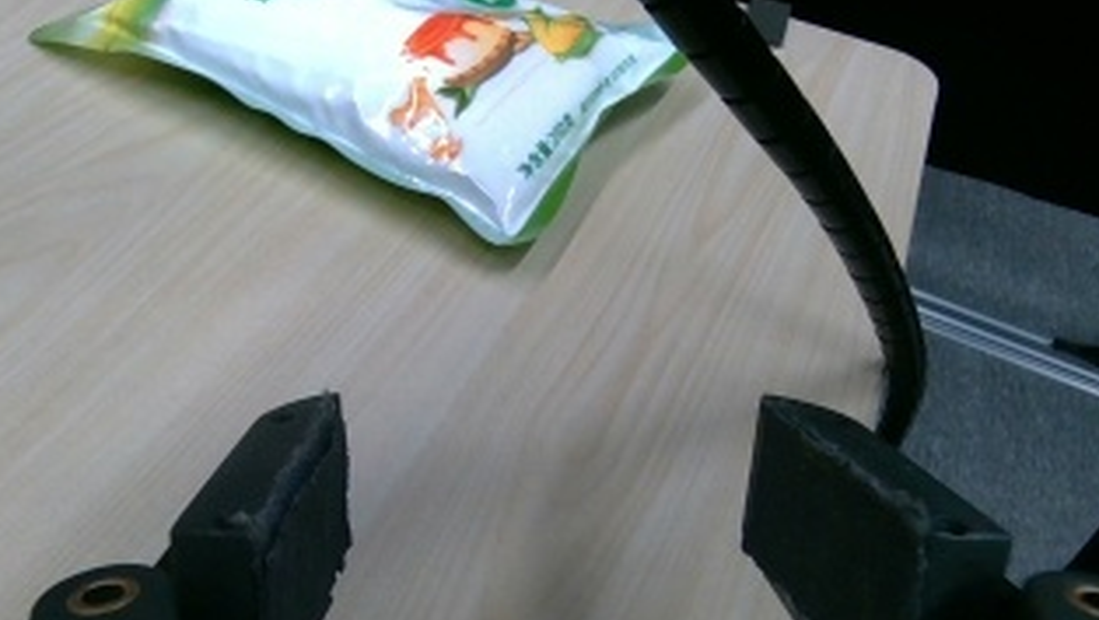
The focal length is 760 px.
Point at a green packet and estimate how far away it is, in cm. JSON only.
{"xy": [453, 78], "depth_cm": 25.4}
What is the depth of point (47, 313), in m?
0.21
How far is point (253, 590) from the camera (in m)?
0.07
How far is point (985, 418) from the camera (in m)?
1.07
